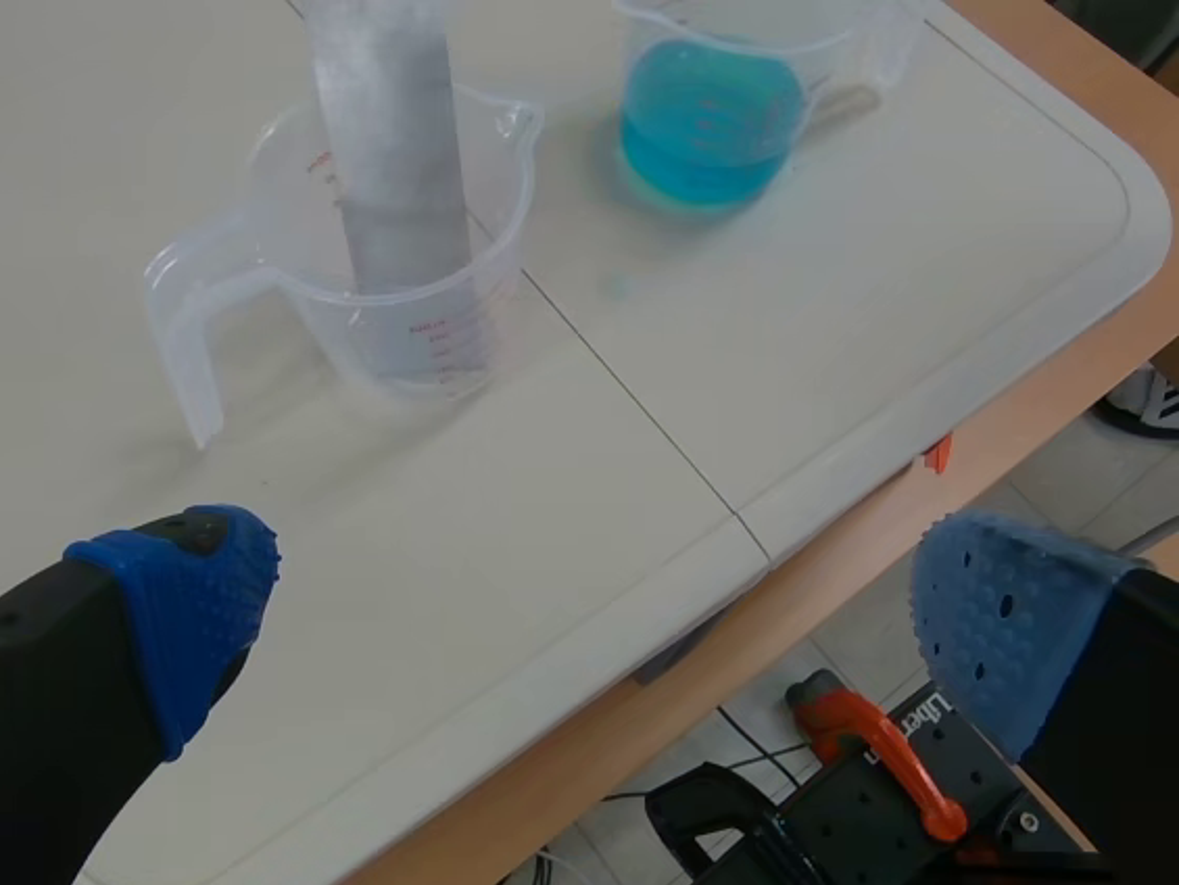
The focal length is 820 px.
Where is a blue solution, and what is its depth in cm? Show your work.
Location: (712, 115)
Opposite edges: (622, 108), (792, 142)
Apparent size = sqrt((792 - 622)**2 + (142 - 108)**2) = 173 px
True size ~ 7.1 cm
Depth = focal length * true size / apparent size = 820 * 7.1 / 173 = 33.7 cm
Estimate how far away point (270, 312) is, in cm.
33.6
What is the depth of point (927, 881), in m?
0.432
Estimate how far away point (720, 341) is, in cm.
33.2
